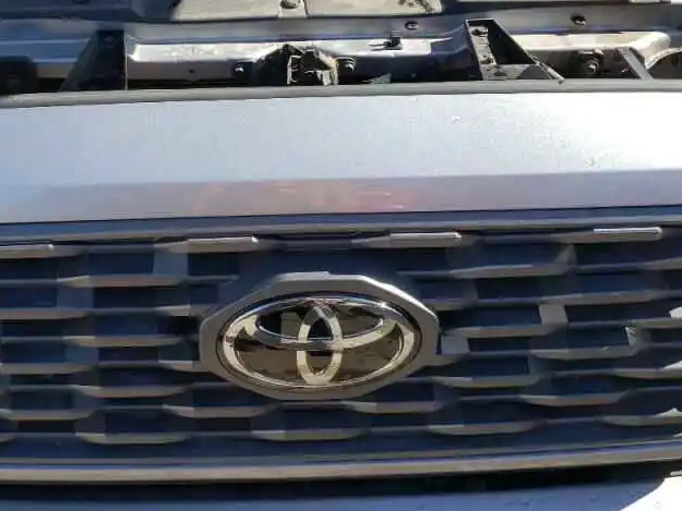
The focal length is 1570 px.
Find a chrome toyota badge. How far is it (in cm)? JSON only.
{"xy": [319, 337], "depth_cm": 154.8}
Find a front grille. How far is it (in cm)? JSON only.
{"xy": [157, 404], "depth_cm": 163.7}
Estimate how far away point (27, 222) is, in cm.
151.3
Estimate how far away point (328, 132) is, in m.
1.52
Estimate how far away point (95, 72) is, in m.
1.71
